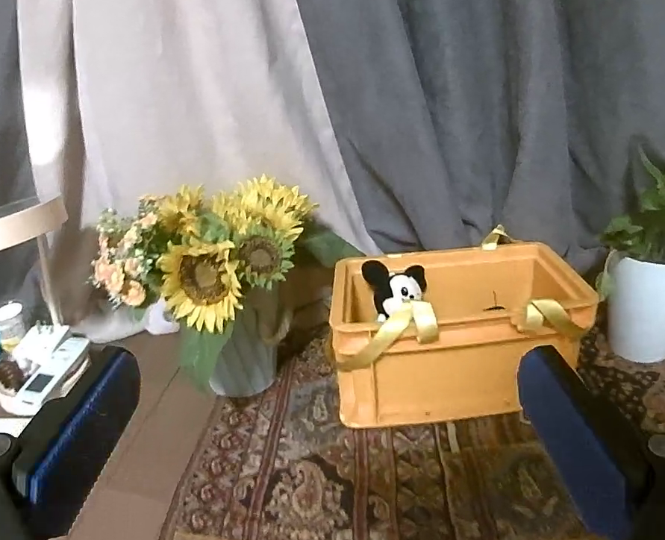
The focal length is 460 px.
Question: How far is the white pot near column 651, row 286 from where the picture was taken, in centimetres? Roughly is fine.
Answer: The white pot near column 651, row 286 sits 48 centimetres from the camera.

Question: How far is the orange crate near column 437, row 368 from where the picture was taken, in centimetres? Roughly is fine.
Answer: The orange crate near column 437, row 368 sits 48 centimetres from the camera.

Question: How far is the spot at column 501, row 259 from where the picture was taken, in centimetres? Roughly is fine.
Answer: The spot at column 501, row 259 sits 61 centimetres from the camera.

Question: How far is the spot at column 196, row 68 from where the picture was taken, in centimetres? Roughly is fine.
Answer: The spot at column 196, row 68 sits 59 centimetres from the camera.

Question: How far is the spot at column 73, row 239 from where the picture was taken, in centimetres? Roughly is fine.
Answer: The spot at column 73, row 239 sits 72 centimetres from the camera.

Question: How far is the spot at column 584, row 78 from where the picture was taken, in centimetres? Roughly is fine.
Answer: The spot at column 584, row 78 sits 56 centimetres from the camera.

